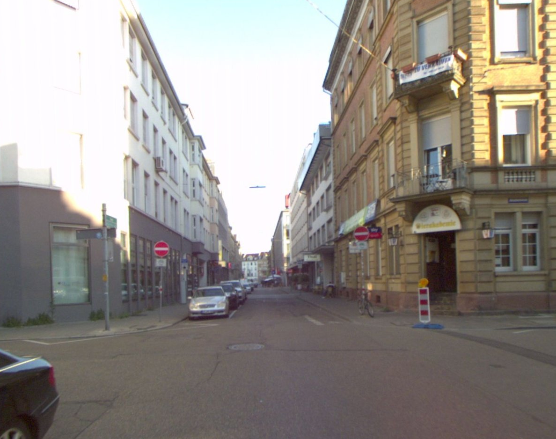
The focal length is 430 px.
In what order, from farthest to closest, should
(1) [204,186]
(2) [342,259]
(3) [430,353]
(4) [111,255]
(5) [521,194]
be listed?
(1) [204,186], (2) [342,259], (5) [521,194], (4) [111,255], (3) [430,353]

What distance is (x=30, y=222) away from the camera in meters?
15.3

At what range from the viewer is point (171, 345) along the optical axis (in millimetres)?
10528

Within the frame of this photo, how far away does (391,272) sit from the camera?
19637 millimetres

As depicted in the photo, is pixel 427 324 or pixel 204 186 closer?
pixel 427 324

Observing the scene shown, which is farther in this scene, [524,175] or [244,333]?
[524,175]

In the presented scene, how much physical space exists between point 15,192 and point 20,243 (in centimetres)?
182

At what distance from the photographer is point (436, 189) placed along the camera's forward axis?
17.0 metres

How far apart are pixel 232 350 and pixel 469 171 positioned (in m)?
11.2

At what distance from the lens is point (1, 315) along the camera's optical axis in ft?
47.6

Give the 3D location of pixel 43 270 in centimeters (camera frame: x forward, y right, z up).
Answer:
(1530, -868, -190)

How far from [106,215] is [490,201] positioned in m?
14.6

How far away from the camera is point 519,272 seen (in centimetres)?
1545

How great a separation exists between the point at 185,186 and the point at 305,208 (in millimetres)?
22207

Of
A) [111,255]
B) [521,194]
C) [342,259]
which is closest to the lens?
[111,255]

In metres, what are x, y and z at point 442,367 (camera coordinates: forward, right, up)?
(7.51, 2.95, -2.68)

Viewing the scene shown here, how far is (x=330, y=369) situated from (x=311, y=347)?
2.18 meters

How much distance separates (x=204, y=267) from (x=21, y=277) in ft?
108

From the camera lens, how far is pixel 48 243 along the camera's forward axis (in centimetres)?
1561

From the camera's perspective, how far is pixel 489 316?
14972 millimetres

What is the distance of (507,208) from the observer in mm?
15725

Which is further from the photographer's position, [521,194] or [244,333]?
[521,194]

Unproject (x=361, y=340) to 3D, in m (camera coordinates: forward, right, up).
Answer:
(10.68, 2.12, -3.10)
